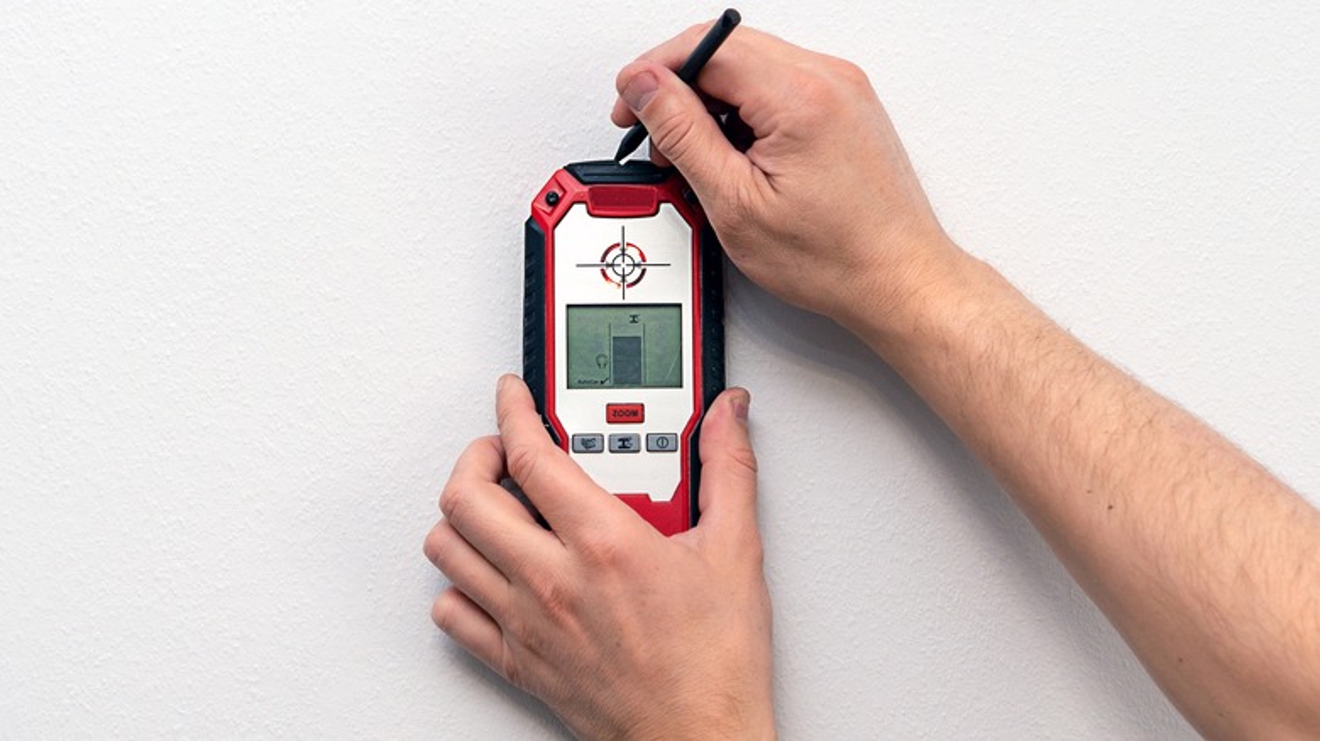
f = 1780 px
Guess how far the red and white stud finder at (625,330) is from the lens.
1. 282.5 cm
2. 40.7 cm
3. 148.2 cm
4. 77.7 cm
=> 4.
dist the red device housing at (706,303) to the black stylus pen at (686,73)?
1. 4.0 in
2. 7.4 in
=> 1.
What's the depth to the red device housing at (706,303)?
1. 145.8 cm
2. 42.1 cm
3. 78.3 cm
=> 3.
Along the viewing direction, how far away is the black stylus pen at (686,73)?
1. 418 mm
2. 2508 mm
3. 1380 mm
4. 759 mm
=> 4.
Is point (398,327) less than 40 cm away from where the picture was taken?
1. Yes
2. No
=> 2.
